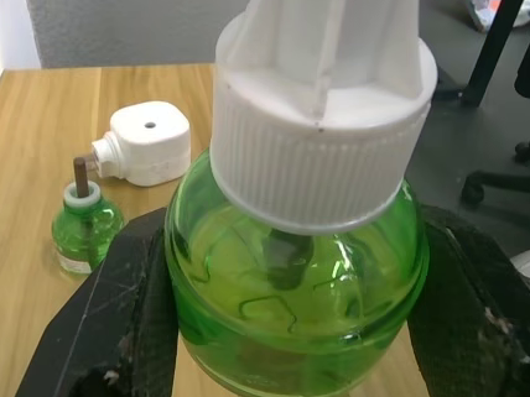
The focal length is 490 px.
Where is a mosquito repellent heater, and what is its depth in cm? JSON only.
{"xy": [146, 142], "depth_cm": 32.8}
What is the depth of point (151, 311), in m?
0.066
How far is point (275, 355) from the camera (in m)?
0.072
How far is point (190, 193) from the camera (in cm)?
7.4
